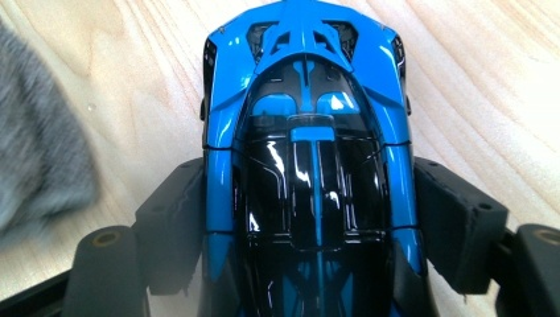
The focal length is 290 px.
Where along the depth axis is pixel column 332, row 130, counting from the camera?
~0.079 m.
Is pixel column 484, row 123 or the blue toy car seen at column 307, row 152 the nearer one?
The blue toy car seen at column 307, row 152.
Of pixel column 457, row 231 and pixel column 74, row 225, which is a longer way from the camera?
Pixel column 74, row 225.
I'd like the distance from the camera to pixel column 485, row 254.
~0.063 m.
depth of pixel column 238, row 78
~0.084 m.
